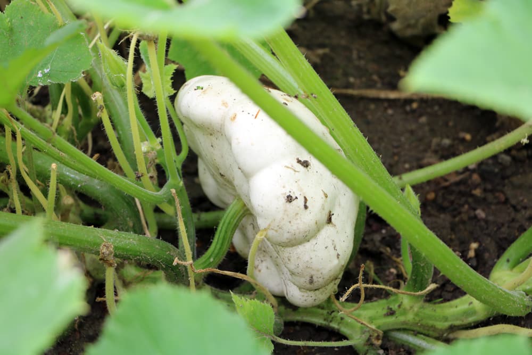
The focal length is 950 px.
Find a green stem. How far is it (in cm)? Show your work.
Location: (332, 113)
Edges: (273, 35), (412, 211)
Apparent span = sqrt((412 - 273)**2 + (211 - 35)**2) = 224 px
Actual span ~ 13.5 cm
Distance from the camera = focal length * actual span / apparent span = 950 * 13.5 / 224 = 57.3 cm
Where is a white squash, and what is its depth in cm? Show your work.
Location: (271, 187)
Edges: (200, 77), (334, 291)
Apparent span = sqrt((334 - 200)**2 + (291 - 77)**2) = 252 px
Actual span ~ 16.1 cm
Distance from the camera = focal length * actual span / apparent span = 950 * 16.1 / 252 = 60.7 cm
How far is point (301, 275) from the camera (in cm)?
61.3
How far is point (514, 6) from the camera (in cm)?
38.1
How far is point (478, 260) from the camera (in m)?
0.735
